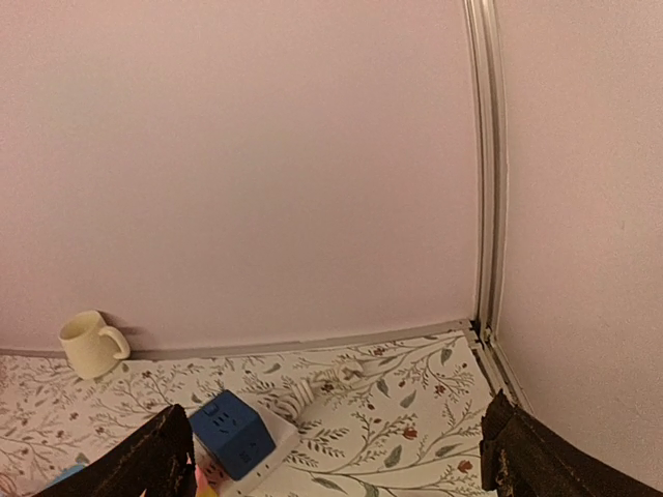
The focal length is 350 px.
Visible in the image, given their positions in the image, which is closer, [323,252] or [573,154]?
[573,154]

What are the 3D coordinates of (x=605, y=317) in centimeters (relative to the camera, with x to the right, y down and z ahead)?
(22.4, 5.8, 22.8)

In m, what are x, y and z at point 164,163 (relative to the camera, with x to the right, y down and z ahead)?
(-0.225, -0.111, 0.426)

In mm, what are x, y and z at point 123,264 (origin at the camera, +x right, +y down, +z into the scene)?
(-330, 29, 490)

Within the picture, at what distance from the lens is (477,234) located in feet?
1.535

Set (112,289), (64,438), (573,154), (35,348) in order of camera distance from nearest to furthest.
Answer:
(573,154), (64,438), (112,289), (35,348)

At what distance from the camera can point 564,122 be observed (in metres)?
0.254

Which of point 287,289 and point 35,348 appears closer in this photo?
point 287,289

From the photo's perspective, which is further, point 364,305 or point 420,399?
point 364,305

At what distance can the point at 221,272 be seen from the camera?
49.4 centimetres

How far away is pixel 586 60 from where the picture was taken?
19.8 cm

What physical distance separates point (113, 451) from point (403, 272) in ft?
1.500

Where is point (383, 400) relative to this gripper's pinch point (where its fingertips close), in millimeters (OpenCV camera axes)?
(60, 134, 305)

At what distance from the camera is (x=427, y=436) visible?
1.111ft

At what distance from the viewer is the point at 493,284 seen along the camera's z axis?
0.473 meters

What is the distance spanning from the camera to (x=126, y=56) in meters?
0.361

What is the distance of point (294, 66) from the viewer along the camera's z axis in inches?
14.92

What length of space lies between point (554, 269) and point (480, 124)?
19.9 centimetres

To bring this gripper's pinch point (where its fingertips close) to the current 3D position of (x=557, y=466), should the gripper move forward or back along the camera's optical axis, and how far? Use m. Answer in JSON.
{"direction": "back", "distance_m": 0.039}

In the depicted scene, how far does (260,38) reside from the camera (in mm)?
363

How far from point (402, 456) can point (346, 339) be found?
21.6cm

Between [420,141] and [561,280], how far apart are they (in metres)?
0.235

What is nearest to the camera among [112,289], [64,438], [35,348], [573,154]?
[573,154]

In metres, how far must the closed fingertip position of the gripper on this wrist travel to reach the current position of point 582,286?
0.280

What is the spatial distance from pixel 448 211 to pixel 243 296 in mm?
316

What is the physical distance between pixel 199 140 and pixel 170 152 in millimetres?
46

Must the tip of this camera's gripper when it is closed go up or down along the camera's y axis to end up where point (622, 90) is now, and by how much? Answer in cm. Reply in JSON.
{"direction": "up", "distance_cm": 16.0}
